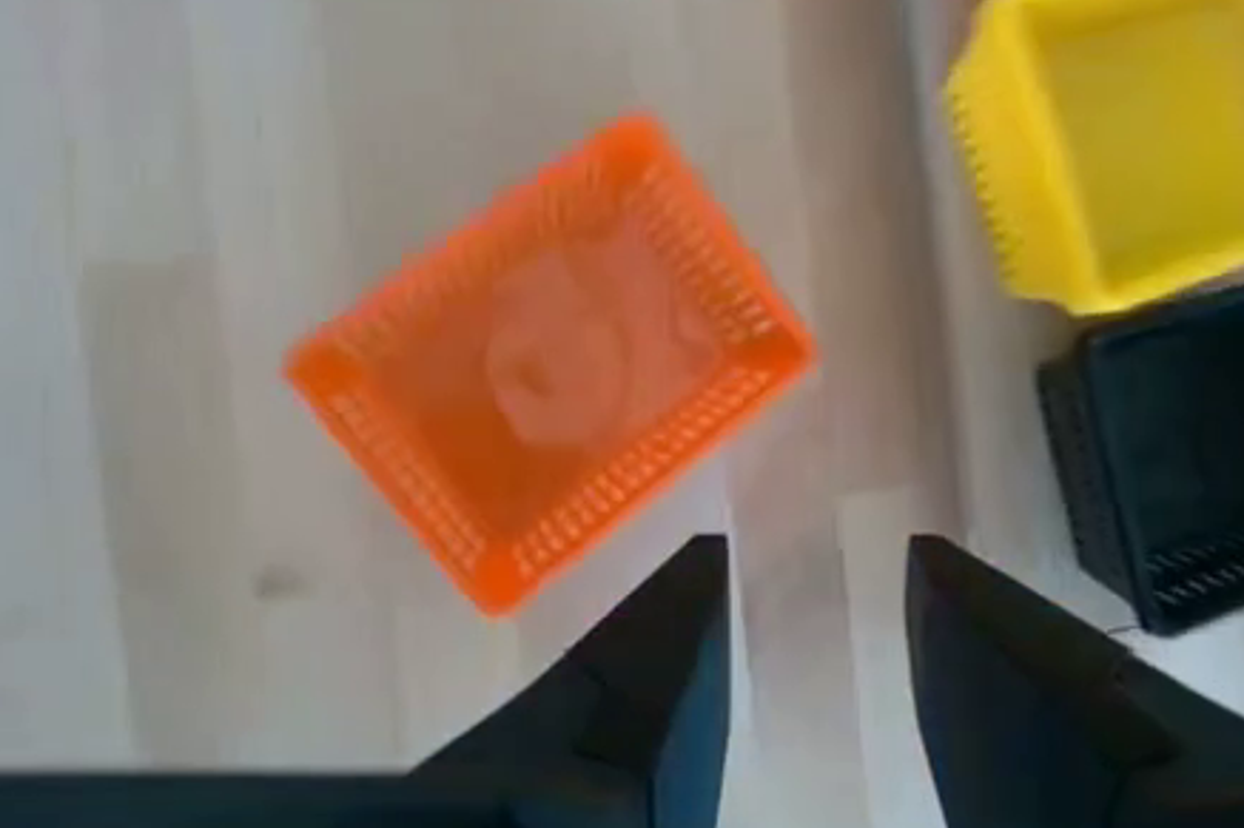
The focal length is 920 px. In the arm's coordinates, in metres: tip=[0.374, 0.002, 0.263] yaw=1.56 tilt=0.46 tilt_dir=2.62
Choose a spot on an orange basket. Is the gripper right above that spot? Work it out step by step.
Orange basket: pixel (579, 342)
Spot straight below the gripper: (595, 498)
Offset right in the image ≈ -0.004 m
Offset up in the image ≈ 0.063 m
Image right, in the arm's axes = (cos(yaw), sin(yaw)) = (cos(1.56), sin(1.56)) = (0.011, 1.000)
Image up, in the arm's axes = (-sin(yaw), cos(yaw)) = (-1.000, 0.011)
Move = offset right × image right + offset up × image up = -0.004 × (0.011, 1.000) + 0.063 × (-1.000, 0.011) = (-0.063, -0.003) m
Target = tip + move = (0.374, 0.002) + (-0.063, -0.003) = (0.311, -0.001) m
Length of the move = √((-0.063)² + (-0.003)²) = 0.063 m
Lined up (within 0.02 m)? 0.063 ≥ 0.02, so no
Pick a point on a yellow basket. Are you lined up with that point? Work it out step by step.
Yellow basket: pixel (1185, 112)
Spot straight below the gripper: (595, 498)
Offset right in the image ≈ 0.240 m
Offset up in the image ≈ 0.160 m
Image right, in the arm's axes = (cos(yaw), sin(yaw)) = (cos(1.56), sin(1.56)) = (0.011, 1.000)
Image up, in the arm's axes = (-sin(yaw), cos(yaw)) = (-1.000, 0.011)
Move = offset right × image right + offset up × image up = 0.240 × (0.011, 1.000) + 0.160 × (-1.000, 0.011) = (-0.157, 0.242) m
Target = tip + move = (0.374, 0.002) + (-0.157, 0.242) = (0.217, 0.244) m
Length of the move = √((-0.157)² + 0.242²) = 0.288 m
Lined up (within 0.02 m)? 0.288 ≥ 0.02, so no
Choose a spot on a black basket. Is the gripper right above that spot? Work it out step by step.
Black basket: pixel (1242, 405)
Spot straight below the gripper: (595, 498)
Offset right in the image ≈ 0.284 m
Offset up in the image ≈ 0.039 m
Image right, in the arm's axes = (cos(yaw), sin(yaw)) = (cos(1.56), sin(1.56)) = (0.011, 1.000)
Image up, in the arm's axes = (-sin(yaw), cos(yaw)) = (-1.000, 0.011)
Move = offset right × image right + offset up × image up = 0.284 × (0.011, 1.000) + 0.039 × (-1.000, 0.011) = (-0.036, 0.284) m
Target = tip + move = (0.374, 0.002) + (-0.036, 0.284) = (0.338, 0.286) m
Length of the move = √((-0.036)² + 0.284²) = 0.286 m
Lined up (within 0.02 m)? 0.286 ≥ 0.02, so no
